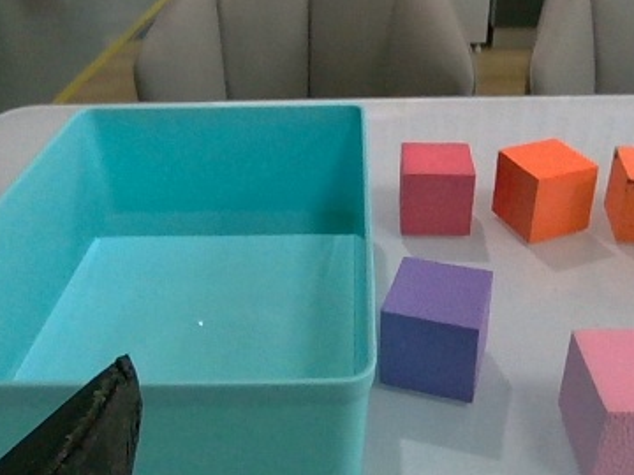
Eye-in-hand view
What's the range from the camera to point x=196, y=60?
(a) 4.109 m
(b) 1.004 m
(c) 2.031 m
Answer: b
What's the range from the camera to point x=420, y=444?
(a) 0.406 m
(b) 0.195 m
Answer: a
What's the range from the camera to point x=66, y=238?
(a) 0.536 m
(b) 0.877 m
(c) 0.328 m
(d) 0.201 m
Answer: a
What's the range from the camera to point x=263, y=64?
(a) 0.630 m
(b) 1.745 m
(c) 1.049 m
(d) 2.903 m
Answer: c
